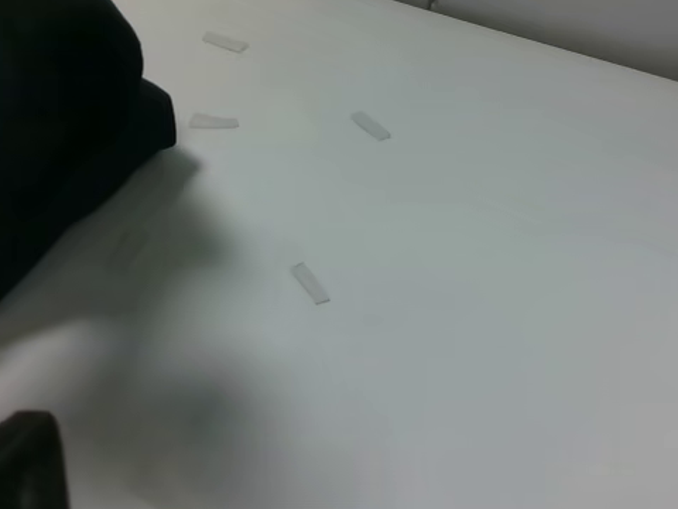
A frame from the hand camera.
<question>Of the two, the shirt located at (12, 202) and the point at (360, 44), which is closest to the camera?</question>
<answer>shirt located at (12, 202)</answer>
